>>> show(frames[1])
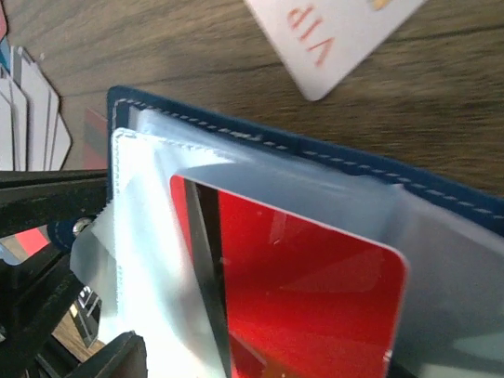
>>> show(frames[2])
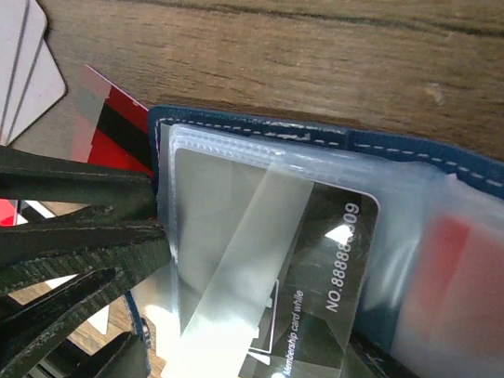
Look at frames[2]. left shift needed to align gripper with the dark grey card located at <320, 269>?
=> No
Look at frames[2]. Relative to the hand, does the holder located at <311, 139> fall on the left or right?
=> right
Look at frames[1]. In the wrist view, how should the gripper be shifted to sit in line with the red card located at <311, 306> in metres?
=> 0.014 to the right, 0.026 up
